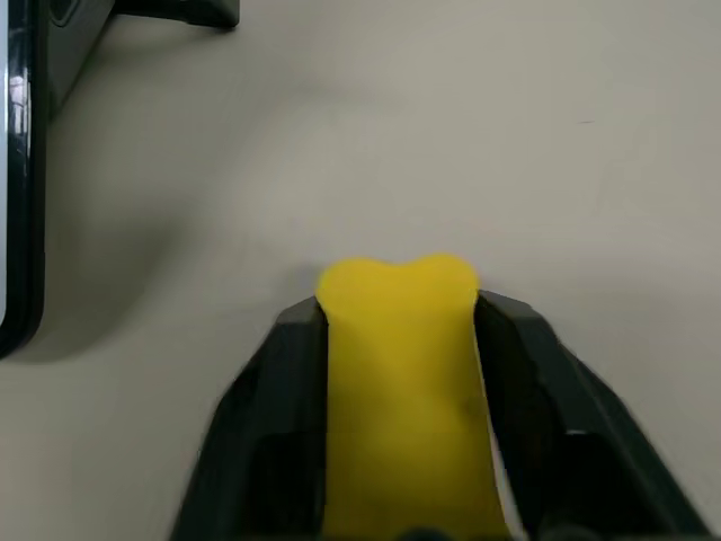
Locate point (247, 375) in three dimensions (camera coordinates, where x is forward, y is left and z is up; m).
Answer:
(0.069, 0.017, -0.016)

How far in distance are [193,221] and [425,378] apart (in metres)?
0.07

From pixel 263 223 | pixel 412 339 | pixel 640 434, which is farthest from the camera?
pixel 263 223

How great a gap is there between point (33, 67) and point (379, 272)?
7.6cm

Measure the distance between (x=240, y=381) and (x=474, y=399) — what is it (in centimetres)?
4.3

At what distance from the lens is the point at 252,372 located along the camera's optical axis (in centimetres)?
6.9

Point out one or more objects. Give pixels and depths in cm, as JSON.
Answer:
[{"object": "yellow eraser", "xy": [400, 384], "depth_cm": 8.3}]

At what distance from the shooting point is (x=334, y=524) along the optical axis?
0.242ft

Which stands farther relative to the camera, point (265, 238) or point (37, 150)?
point (265, 238)

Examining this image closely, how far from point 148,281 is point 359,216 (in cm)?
5.7

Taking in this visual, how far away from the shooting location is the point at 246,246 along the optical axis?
116mm

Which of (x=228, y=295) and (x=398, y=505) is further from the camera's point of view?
(x=228, y=295)

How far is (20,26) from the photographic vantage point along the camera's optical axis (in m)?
0.08

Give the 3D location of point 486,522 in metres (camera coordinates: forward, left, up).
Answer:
(0.074, -0.022, -0.042)

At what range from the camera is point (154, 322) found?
10.5cm

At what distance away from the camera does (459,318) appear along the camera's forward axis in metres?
0.09

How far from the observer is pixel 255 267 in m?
0.11

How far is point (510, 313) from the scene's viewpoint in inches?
3.08
